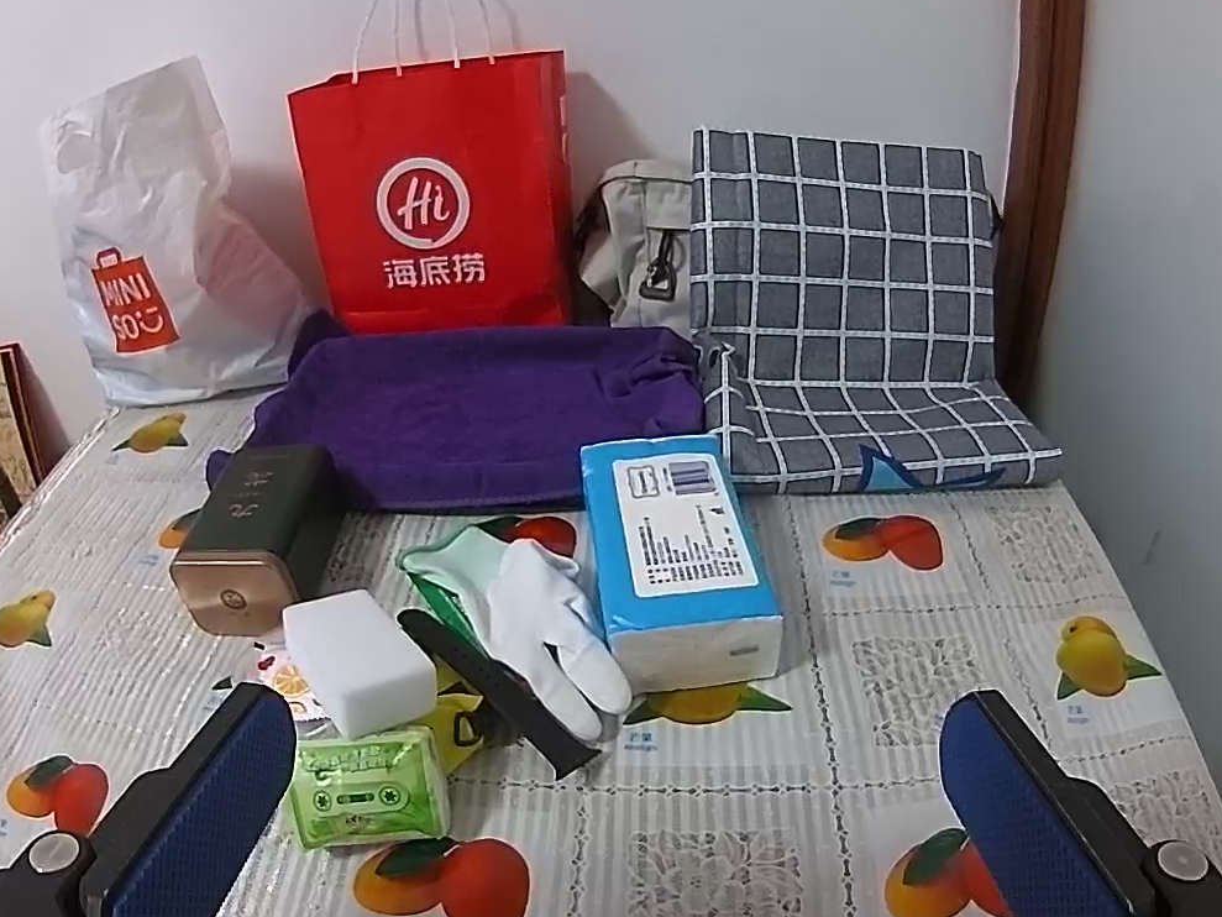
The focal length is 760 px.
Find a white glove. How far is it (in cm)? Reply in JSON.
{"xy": [524, 601], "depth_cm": 40.2}
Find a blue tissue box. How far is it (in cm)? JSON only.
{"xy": [688, 606], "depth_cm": 37.4}
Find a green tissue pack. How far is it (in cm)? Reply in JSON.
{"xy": [358, 790], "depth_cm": 30.8}
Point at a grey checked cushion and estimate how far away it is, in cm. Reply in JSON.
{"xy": [839, 260], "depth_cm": 59.5}
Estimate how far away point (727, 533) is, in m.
0.416
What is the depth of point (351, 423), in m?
0.616
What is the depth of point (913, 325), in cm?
60.7
